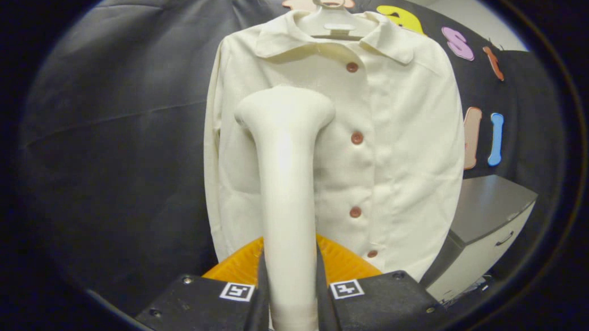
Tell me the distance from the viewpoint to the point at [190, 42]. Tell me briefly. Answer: It's about 0.330 m away.
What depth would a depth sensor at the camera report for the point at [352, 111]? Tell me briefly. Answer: About 0.205 m from the camera.
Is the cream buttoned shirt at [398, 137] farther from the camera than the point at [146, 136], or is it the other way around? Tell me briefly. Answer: Looks like the point at [146, 136].
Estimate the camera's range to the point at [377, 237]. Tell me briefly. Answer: It's 0.216 m away.
